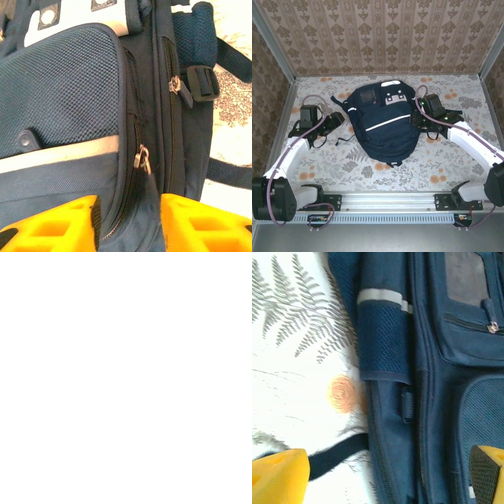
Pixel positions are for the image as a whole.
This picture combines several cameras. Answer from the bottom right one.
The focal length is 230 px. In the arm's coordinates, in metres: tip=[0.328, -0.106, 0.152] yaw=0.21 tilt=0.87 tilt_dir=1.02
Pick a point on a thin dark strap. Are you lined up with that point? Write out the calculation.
Thin dark strap: at (336, 453)
Where the gripper would land if lowered straight down: (289, 430)
Gap right in the picture ~ 0.045 m
Gap up in the picture ~ -0.024 m
Picture right, in the arm's axes = (cos(yaw), sin(yaw)) = (cos(0.21), sin(0.21)) = (0.978, 0.208)
Picture up, in the arm's axes = (-sin(yaw), cos(yaw)) = (-0.208, 0.978)
Move = gap right * picture right + gap up * picture up = 0.045 * (0.978, 0.208) + (-0.024) * (-0.208, 0.978) = (0.049, -0.014) m
Target = tip + move = (0.328, -0.106) + (0.049, -0.014) = (0.377, -0.120) m
Distance to move = sqrt(0.049**2 + (-0.014)**2) = 0.051 m
Lined up (within 0.02 m)? 0.051 >= 0.02, so no
